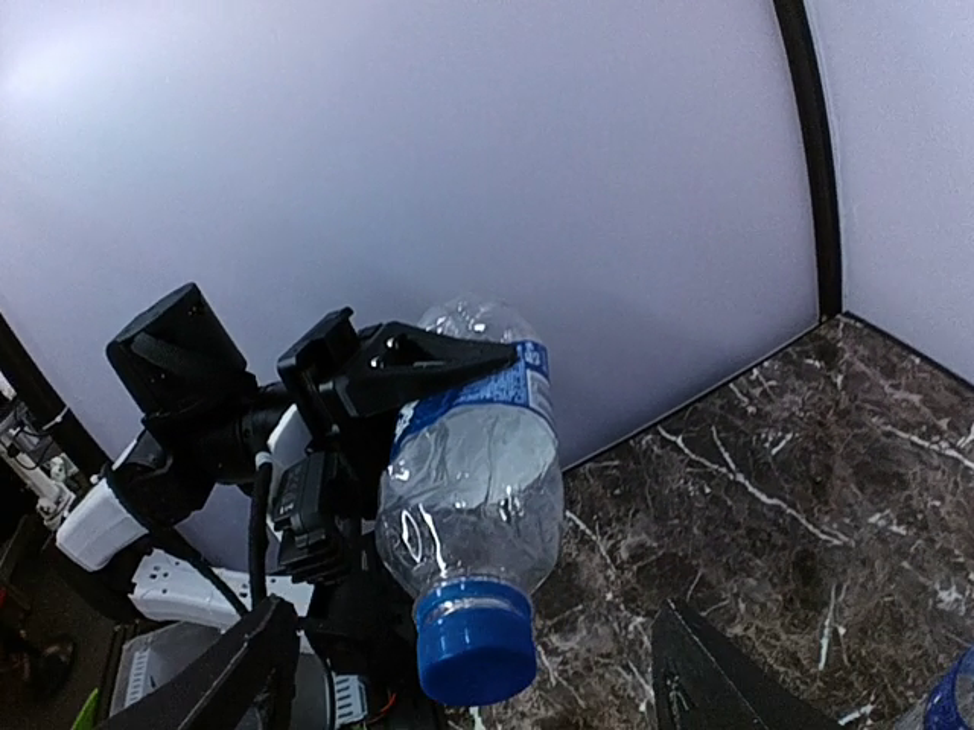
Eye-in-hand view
Assuming the blue-labelled bottle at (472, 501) stays put, should the blue cap at (475, 645) be carried down or up in the picture to reach it?

Up

Does 0.097 m of forward motion undershoot the blue-labelled bottle, in terms of where the gripper's fingertips end up?

No

